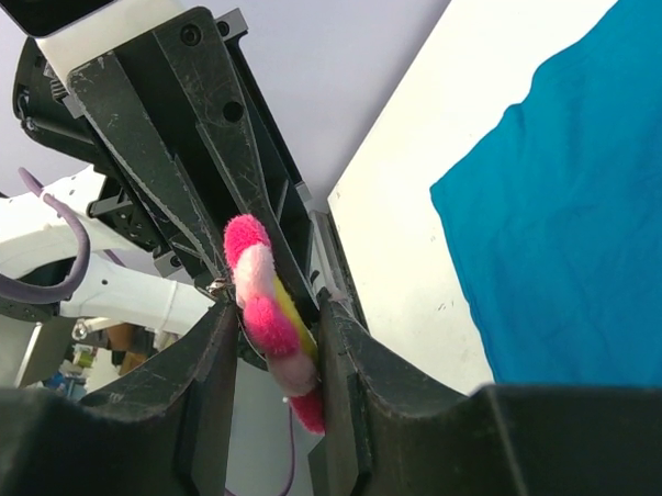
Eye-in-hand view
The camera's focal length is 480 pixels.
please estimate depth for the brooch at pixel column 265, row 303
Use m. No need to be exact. 0.12 metres
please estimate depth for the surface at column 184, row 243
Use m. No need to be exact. 0.20 metres
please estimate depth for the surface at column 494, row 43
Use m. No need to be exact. 0.55 metres
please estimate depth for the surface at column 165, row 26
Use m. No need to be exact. 0.17 metres
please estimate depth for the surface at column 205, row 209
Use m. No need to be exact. 0.16 metres
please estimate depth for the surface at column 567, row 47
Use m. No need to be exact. 0.45 metres
